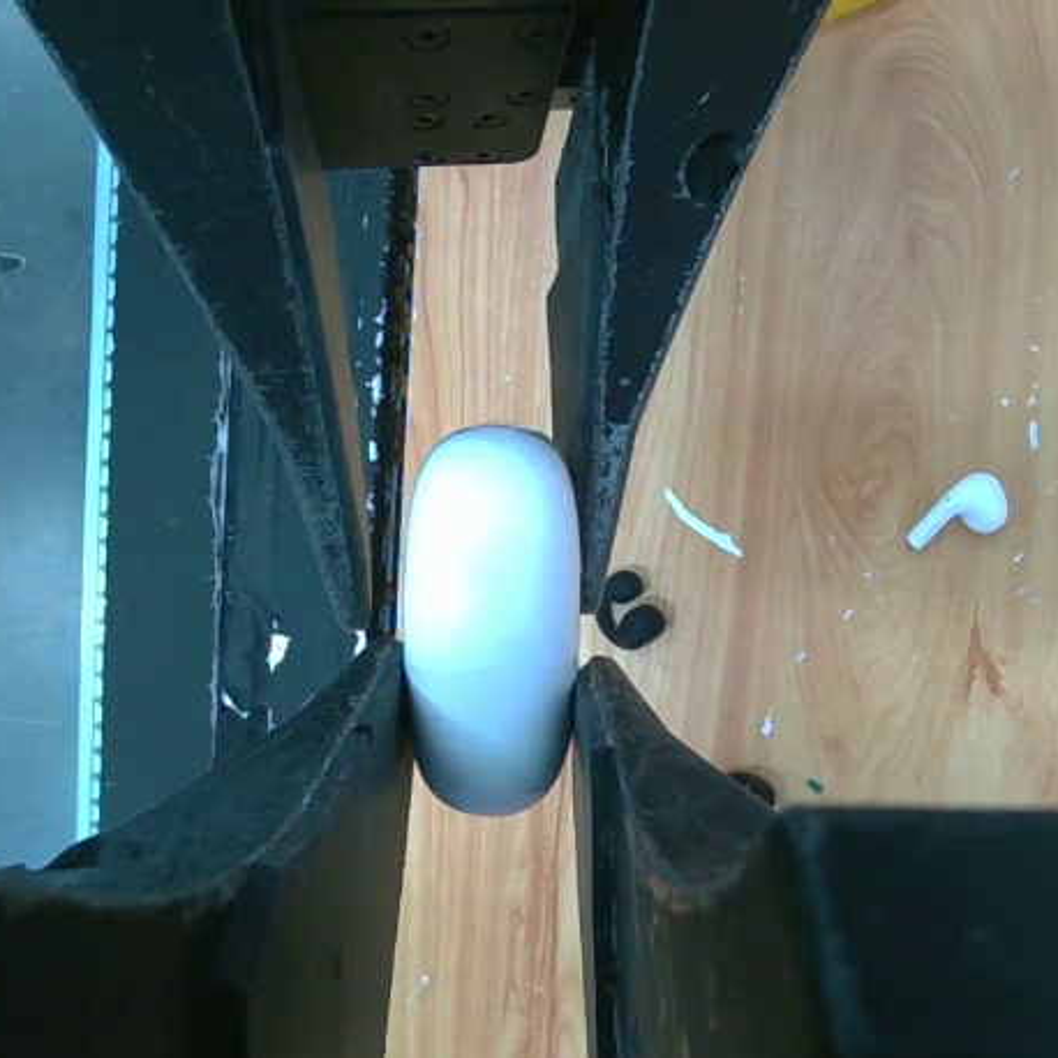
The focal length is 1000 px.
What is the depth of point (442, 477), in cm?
12.5
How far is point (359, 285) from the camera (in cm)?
36.8
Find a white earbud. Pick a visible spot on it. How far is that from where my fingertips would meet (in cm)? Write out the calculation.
Where the fingertips would meet: at (493, 669), depth ≈ 14.9 cm
White earbud: at (973, 502), depth ≈ 30.2 cm
Ahead = object depth - fingertip depth = 30.2 - 14.9 = 15.3 cm
Right of the fingertips ≈ 14.0 cm
Down from the fingertips ≈ -3.2 cm
Straight-line distance = √(ahead² + right² + down²) = √(15.3² + 14.0² + (-3.2)²) = 21.0 cm
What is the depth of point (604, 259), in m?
0.124
